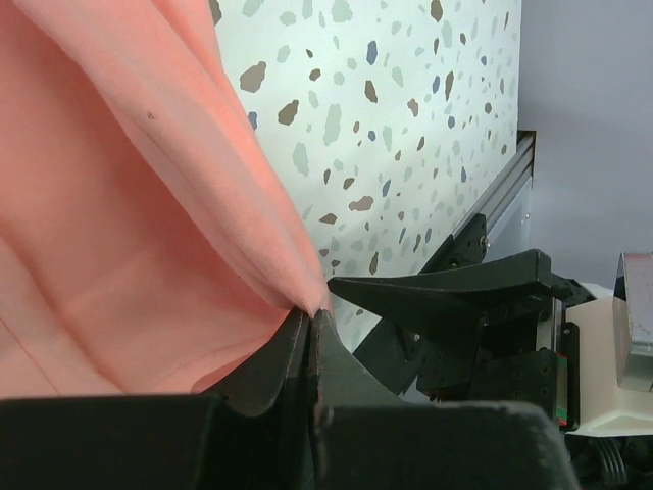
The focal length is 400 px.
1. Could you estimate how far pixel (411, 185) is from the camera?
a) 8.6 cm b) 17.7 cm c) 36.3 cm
c
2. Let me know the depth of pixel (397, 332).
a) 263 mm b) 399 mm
b
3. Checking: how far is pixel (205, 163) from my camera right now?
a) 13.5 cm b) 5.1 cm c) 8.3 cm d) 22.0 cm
a
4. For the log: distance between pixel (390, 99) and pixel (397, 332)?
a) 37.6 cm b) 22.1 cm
b
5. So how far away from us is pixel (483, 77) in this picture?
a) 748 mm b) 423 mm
b
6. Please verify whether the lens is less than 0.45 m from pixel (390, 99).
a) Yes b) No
a
